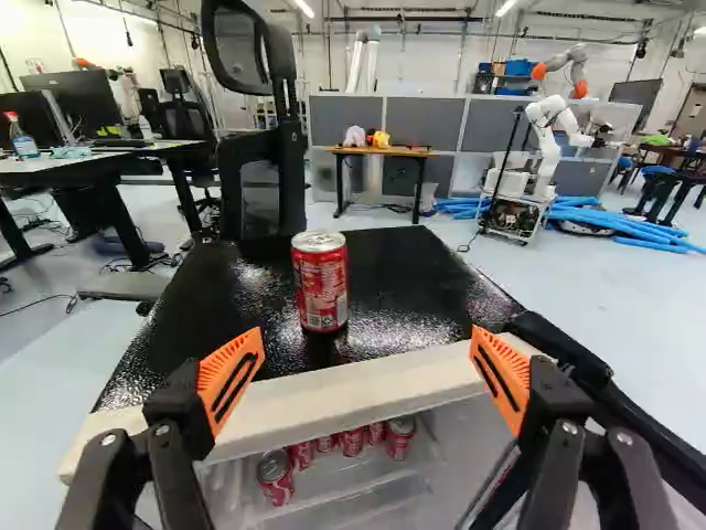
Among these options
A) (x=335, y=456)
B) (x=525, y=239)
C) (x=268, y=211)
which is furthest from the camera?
(x=525, y=239)

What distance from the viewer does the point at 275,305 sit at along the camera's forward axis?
0.34 m

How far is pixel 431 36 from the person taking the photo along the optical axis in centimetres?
583.2

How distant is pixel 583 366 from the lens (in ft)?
0.85

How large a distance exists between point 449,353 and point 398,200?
3.25 metres

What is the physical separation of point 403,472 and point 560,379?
527 millimetres

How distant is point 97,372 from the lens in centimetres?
116.2

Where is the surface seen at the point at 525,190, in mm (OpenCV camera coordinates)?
(1492, -792, 2428)

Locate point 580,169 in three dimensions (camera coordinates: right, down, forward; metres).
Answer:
(2.471, -1.217, 2.971)

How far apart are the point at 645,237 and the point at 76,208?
546.9 centimetres

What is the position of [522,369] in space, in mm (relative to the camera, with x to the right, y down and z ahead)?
(80, 47, 133)

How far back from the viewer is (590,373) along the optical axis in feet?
0.83

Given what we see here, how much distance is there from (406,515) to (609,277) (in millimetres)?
2381

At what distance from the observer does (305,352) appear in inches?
10.82

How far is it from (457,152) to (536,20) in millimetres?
5426

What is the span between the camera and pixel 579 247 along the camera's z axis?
2.50 meters

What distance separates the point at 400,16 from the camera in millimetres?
5575

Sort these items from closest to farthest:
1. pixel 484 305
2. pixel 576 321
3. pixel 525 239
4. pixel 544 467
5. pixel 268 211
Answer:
pixel 544 467 → pixel 484 305 → pixel 268 211 → pixel 576 321 → pixel 525 239

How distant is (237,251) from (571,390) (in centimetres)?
48.0

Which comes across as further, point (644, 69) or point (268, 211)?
point (644, 69)

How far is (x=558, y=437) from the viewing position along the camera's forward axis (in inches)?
3.98

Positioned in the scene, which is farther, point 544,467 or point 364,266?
point 364,266

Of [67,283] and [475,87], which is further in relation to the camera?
[475,87]
